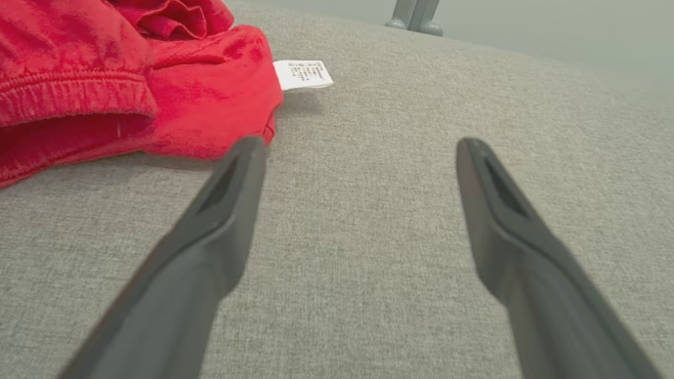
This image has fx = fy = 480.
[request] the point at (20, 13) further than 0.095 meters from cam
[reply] Yes
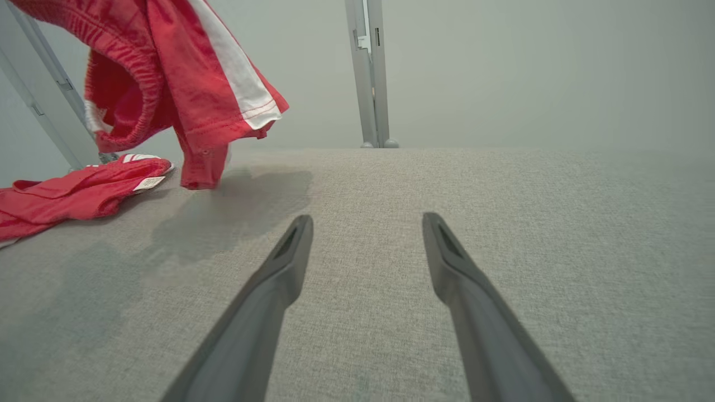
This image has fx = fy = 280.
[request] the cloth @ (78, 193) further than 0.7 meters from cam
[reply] No
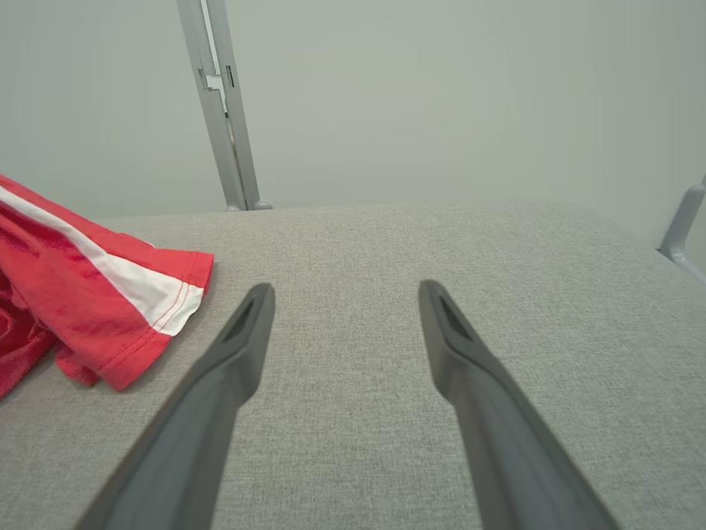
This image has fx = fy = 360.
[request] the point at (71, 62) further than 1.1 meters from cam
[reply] No
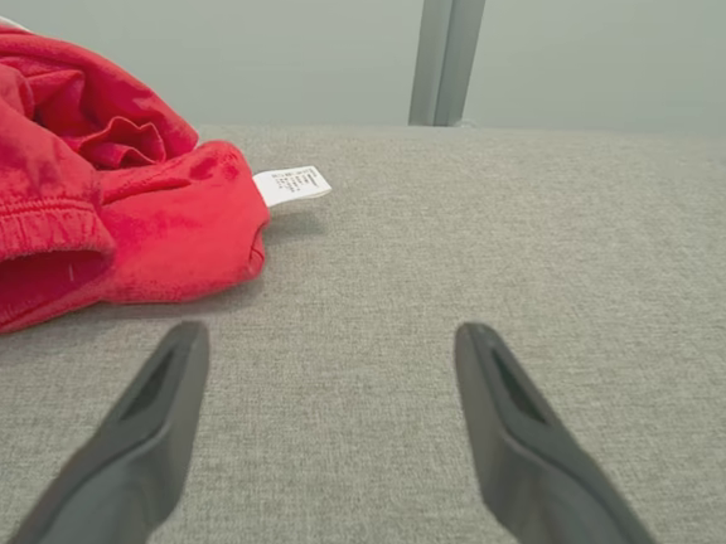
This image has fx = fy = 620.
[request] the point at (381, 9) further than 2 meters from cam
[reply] No
